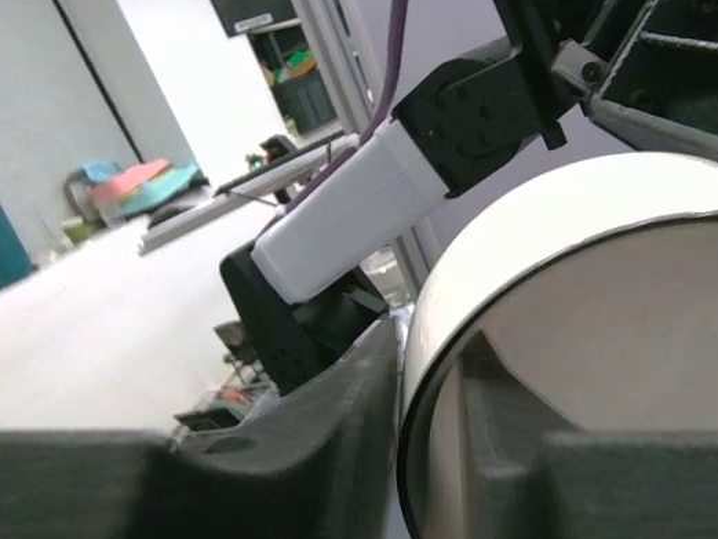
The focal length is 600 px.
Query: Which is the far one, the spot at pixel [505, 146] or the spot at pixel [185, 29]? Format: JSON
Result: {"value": "spot at pixel [185, 29]"}
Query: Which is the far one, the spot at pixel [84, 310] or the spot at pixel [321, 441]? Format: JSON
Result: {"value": "spot at pixel [84, 310]"}
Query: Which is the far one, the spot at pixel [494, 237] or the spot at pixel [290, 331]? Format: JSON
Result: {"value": "spot at pixel [290, 331]"}
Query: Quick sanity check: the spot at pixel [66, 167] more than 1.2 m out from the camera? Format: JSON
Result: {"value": true}
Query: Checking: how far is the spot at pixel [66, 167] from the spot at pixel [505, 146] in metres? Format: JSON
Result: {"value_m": 2.972}
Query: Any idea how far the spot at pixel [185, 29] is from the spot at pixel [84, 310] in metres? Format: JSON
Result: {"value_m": 1.498}
